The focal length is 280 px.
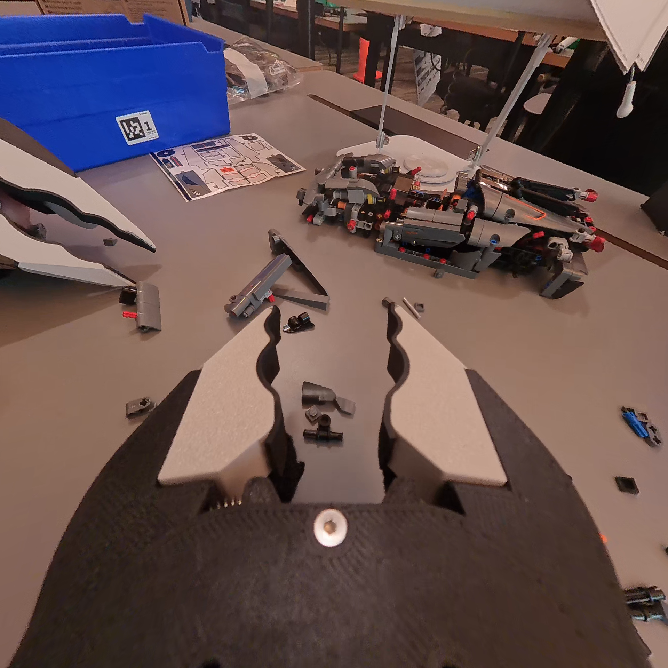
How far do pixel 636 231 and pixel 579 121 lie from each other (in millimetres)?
713

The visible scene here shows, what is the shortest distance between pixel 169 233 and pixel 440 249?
0.272 meters

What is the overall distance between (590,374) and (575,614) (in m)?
0.233

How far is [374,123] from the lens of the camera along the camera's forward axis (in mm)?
509

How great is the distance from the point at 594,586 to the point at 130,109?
20.08 inches

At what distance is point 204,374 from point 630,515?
23.5cm

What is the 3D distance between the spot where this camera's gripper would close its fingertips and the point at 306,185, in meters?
0.272

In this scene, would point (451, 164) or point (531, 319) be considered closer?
point (531, 319)

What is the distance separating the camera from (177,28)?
1.291 feet

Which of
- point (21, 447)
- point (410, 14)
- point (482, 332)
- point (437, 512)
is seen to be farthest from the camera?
point (410, 14)

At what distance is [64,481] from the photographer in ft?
0.491

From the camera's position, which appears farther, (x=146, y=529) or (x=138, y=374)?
(x=138, y=374)

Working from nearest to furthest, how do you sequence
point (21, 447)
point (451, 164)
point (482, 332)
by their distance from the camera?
point (21, 447) → point (482, 332) → point (451, 164)

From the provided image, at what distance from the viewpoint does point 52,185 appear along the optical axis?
198 millimetres

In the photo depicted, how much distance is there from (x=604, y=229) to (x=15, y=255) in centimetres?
56.5

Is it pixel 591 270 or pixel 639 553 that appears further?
pixel 591 270

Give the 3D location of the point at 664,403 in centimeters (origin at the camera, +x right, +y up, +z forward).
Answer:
(23.8, -5.0, 20.2)

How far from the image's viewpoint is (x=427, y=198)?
282 millimetres

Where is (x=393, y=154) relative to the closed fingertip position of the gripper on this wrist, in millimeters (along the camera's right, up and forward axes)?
(87, 251, 262)

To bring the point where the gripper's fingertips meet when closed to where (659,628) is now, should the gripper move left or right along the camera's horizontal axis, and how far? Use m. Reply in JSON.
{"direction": "right", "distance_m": 0.150}

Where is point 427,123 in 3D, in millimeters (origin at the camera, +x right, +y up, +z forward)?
(176, 395, 526)

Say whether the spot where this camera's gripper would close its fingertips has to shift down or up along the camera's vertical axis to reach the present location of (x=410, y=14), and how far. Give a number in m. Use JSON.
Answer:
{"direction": "up", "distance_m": 0.282}

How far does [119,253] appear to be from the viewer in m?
0.259

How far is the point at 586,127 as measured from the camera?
2.531ft

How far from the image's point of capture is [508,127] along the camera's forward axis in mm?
1624

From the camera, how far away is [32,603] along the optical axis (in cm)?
12.2

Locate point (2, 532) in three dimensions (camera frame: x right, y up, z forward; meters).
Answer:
(-0.160, -0.096, 0.135)
